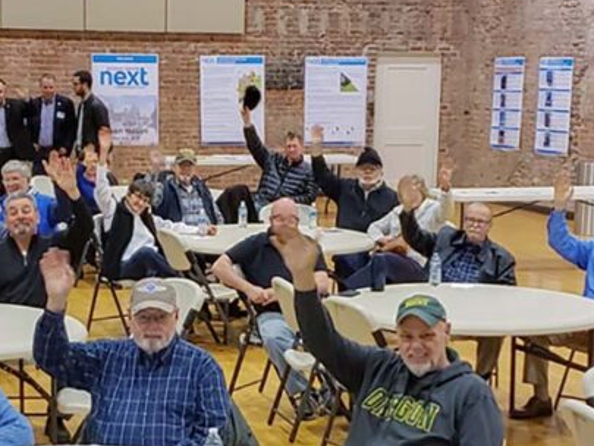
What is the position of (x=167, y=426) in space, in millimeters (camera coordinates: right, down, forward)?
(-425, 668, 4964)

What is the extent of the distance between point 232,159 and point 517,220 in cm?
336

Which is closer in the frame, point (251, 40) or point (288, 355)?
point (288, 355)

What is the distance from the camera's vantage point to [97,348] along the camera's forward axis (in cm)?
512

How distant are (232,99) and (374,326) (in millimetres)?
11524

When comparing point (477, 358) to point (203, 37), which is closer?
point (477, 358)

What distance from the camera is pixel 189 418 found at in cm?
498

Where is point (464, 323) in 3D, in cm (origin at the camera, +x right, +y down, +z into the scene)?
(77, 46, 702)

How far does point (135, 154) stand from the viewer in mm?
17939

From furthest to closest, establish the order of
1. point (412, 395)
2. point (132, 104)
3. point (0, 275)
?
point (132, 104)
point (0, 275)
point (412, 395)

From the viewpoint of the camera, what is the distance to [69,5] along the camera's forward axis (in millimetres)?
17341

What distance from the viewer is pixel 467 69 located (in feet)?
63.1

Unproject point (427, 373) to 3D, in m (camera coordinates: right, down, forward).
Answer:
(0.41, 0.47, 4.75)

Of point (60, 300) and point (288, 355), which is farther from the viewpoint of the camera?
point (288, 355)

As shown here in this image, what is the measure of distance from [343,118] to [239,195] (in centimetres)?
732

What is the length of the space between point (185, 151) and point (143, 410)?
5961 millimetres

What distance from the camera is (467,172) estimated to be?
19523 millimetres

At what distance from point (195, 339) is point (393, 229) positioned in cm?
150

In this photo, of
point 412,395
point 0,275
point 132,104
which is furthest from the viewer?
point 132,104

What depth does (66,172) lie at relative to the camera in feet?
24.0

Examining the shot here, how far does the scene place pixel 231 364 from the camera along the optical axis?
9333 millimetres

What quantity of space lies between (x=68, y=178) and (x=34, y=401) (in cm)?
157

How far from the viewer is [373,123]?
19064 mm
